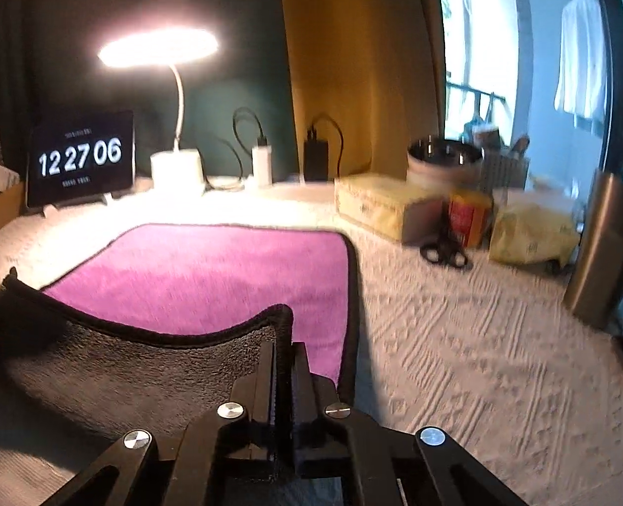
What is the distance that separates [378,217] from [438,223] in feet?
0.300

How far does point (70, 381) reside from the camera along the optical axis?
12.4 cm

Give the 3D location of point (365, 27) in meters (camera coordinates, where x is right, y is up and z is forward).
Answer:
(0.095, 0.359, 0.385)

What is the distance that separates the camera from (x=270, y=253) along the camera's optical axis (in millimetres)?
324

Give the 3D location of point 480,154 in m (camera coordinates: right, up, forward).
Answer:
(0.254, 0.148, 0.390)

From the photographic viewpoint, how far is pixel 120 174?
48.0 cm

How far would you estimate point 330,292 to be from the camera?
10.47 inches

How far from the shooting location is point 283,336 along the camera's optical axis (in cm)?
13.4

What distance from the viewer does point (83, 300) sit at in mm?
230

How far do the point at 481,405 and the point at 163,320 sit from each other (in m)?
0.245

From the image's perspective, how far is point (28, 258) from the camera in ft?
0.950

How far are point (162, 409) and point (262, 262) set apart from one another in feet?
0.659

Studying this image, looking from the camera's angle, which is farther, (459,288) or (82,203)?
(82,203)

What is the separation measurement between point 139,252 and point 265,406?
30.6cm

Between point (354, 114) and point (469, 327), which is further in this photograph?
point (354, 114)

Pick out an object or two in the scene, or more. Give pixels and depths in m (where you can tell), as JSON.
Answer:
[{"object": "bowl", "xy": [444, 164]}, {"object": "red can", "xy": [469, 219], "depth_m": 0.344}, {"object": "yellow box", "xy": [377, 206], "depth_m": 0.370}, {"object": "metal container", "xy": [607, 268]}]

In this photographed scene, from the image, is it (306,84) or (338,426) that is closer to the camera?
(338,426)

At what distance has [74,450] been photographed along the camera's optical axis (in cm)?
9.8
